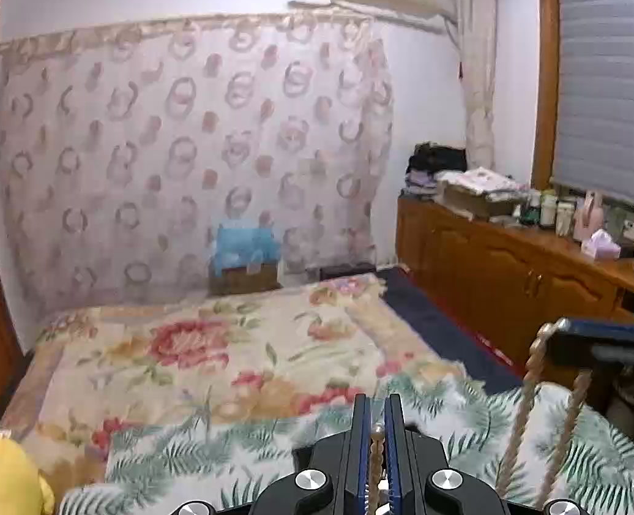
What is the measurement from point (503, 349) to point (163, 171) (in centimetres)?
197.3

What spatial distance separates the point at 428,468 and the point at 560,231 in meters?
1.860

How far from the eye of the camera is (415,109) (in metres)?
2.247

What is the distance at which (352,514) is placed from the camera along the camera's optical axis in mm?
66

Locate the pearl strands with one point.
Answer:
(519, 428)

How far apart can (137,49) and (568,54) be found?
90.03 inches

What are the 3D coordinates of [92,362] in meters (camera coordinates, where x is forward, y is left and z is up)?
(0.987, 0.710, -0.289)

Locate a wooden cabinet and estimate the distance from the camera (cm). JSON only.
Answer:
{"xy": [513, 275], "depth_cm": 152.9}

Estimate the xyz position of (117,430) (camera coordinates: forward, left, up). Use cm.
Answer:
(74.2, 49.8, -38.4)

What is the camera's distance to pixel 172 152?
1.890 m

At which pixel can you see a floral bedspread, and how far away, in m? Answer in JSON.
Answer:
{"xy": [207, 343], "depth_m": 1.154}

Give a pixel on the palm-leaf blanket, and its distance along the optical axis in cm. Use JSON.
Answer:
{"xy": [611, 465], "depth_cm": 29.4}

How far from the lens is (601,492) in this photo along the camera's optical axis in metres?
0.263

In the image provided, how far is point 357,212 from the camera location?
90.54 inches

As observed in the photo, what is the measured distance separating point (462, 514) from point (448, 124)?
8.565 feet

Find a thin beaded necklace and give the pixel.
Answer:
(372,484)

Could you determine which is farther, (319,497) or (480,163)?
(480,163)

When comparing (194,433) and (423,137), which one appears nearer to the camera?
(194,433)

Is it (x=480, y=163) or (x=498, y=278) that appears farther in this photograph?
(x=480, y=163)

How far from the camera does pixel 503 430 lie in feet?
1.260

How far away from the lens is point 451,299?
1976 mm

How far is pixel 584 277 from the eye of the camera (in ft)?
3.841
